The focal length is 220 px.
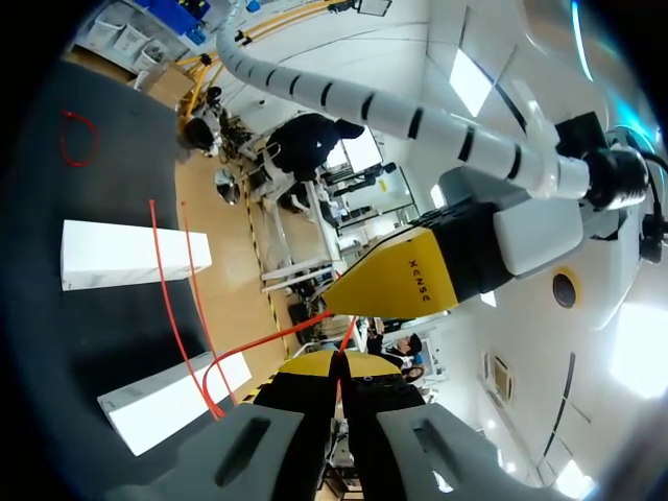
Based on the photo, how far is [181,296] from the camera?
0.363m

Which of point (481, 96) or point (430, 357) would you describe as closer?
point (481, 96)

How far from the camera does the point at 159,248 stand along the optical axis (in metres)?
0.243

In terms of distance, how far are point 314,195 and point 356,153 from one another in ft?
2.582

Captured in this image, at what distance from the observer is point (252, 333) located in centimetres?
159.1

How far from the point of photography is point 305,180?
5.776 feet

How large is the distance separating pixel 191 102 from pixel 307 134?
998 millimetres

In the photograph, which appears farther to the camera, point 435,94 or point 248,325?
point 435,94

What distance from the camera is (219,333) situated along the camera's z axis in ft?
4.135

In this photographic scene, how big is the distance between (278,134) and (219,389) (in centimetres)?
168.5

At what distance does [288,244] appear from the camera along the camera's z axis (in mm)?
2929

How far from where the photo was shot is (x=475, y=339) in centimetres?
392.8

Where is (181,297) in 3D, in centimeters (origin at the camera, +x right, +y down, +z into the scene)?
(-32.6, 8.7, 36.1)

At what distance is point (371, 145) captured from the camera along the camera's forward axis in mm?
2122

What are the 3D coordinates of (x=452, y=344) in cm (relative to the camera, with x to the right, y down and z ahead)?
(245.1, 194.6, 405.8)

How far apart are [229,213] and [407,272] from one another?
6.646 feet

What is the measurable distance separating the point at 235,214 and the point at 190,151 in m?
0.744

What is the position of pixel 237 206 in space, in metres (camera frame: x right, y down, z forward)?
(-0.992, -0.479, 1.939)

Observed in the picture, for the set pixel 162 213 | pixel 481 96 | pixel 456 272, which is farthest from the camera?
pixel 481 96

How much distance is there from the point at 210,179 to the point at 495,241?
2.053 meters

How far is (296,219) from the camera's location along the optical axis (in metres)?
3.516

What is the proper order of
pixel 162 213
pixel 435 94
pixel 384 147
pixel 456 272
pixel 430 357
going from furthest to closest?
pixel 384 147, pixel 430 357, pixel 435 94, pixel 162 213, pixel 456 272

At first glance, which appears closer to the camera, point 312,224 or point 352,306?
point 352,306
